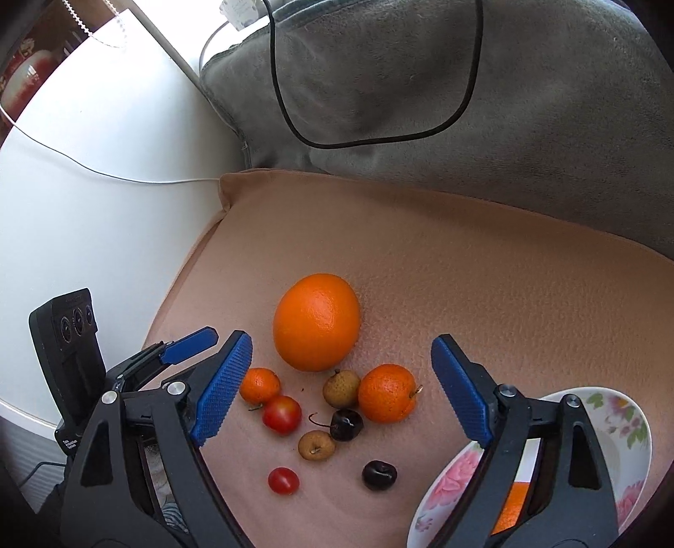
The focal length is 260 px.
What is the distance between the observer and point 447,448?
0.130 metres

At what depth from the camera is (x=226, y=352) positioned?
0.296 feet

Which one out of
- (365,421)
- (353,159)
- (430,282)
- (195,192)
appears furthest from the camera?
(195,192)

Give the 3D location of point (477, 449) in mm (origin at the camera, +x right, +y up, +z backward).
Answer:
(80, -105, -104)

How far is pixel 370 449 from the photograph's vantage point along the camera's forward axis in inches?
5.96

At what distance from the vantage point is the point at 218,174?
352 mm

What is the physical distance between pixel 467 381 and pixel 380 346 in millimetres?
118

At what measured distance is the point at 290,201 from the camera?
31.6 centimetres

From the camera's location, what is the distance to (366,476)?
0.130 meters

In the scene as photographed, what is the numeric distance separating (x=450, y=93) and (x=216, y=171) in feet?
1.120

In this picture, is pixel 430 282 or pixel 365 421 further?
pixel 430 282

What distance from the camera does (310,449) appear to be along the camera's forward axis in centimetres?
14.9

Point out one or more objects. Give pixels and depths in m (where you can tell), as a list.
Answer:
- black cable (380,141)
- peach cloth (484,274): 0.177 m
- floral bowl (619,417)
- grey cushion (463,84): 0.114 m
- large orange (316,323): 0.167 m

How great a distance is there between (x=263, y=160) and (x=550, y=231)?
353mm

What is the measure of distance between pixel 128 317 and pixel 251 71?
1.226 feet

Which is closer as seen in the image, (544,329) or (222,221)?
(544,329)

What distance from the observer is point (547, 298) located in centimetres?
14.4

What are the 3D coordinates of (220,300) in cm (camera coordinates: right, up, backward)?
(-14.3, -4.2, -28.9)
